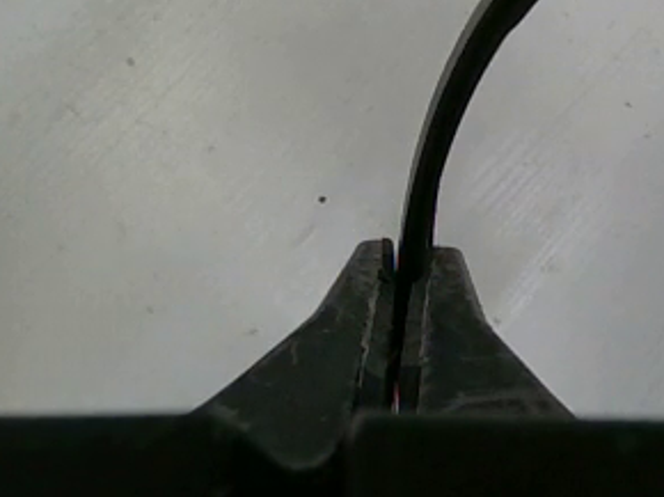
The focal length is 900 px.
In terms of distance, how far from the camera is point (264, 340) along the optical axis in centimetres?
31.7

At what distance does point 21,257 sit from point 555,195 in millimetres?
187

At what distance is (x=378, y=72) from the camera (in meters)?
0.320

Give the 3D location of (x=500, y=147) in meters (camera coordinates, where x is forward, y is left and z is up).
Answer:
(0.330, -0.063, 0.038)

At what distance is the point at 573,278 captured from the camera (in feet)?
1.110

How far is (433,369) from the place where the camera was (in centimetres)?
9.3

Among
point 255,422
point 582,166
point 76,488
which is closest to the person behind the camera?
point 76,488

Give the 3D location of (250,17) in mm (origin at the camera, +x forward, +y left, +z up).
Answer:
(311, 28, 80)

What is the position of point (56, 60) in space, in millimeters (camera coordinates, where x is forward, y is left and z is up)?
(299, 88, 61)

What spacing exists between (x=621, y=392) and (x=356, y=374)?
27.8 centimetres

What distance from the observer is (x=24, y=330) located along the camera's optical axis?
301mm

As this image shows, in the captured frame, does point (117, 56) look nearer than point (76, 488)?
No

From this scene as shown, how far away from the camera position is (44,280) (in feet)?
0.990

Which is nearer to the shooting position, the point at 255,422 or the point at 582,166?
the point at 255,422

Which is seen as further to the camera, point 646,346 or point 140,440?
point 646,346

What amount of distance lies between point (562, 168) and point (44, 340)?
0.625 ft

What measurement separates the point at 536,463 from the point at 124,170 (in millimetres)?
284

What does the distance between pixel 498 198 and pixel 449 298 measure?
8.70 inches

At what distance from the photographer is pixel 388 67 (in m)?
0.321

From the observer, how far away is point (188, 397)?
0.312 metres

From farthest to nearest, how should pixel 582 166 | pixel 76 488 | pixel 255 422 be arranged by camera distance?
pixel 582 166 > pixel 255 422 > pixel 76 488

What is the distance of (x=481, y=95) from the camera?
32.8 cm

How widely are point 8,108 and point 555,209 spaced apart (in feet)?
0.635
